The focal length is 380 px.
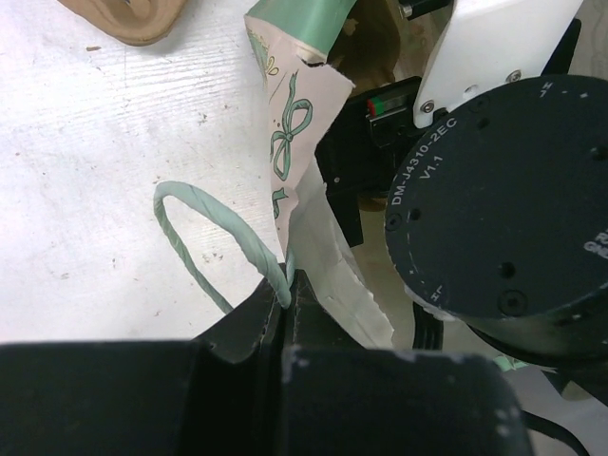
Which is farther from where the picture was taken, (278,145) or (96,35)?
(96,35)

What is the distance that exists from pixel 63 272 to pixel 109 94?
193 mm

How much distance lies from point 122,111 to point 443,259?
1.190 ft

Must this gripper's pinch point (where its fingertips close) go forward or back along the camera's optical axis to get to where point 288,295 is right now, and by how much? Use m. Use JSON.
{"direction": "back", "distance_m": 0.040}

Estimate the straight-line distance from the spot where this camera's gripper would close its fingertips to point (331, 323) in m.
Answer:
0.062

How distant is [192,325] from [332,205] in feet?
1.015

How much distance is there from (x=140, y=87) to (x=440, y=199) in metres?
0.349

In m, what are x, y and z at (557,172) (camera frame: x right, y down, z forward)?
(0.054, -0.013, 0.078)

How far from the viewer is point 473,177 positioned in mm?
91

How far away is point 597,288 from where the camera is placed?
0.220 feet

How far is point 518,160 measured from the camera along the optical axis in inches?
3.34

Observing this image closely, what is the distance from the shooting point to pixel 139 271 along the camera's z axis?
41.2cm

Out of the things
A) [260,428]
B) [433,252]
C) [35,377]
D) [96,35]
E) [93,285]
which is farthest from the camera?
[93,285]

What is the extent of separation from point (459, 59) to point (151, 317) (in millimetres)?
409

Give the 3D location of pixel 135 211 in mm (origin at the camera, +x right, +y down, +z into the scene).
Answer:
(-175, -22, 392)

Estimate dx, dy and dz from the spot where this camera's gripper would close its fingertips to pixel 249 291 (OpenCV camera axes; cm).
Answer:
(-5.8, 5.3, 29.9)

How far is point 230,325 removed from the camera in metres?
0.087

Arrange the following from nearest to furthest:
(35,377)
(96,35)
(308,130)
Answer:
(35,377) < (308,130) < (96,35)

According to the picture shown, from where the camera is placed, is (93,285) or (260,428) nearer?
(260,428)

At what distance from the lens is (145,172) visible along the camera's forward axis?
1.252 ft

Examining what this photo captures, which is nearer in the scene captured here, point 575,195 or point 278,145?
point 575,195

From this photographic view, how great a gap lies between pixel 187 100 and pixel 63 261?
21.5 centimetres

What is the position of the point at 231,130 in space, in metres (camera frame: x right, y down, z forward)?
(-0.073, -0.105, 0.386)

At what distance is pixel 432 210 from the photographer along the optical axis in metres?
0.096

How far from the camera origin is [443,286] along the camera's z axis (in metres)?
0.087

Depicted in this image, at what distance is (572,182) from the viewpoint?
0.246 feet

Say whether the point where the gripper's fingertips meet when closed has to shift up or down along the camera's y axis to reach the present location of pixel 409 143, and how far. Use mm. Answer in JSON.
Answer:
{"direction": "up", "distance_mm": 59}
